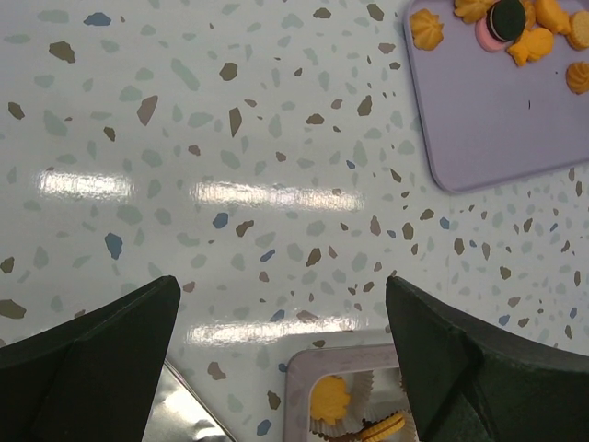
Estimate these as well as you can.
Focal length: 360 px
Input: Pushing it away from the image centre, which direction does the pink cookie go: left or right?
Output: Right.
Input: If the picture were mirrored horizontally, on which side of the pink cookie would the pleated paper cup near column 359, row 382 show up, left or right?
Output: Right.
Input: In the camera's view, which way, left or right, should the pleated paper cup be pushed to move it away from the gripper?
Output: Right.
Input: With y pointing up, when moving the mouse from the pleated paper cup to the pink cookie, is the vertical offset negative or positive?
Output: Positive.
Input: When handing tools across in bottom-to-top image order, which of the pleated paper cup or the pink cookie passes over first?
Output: The pleated paper cup.
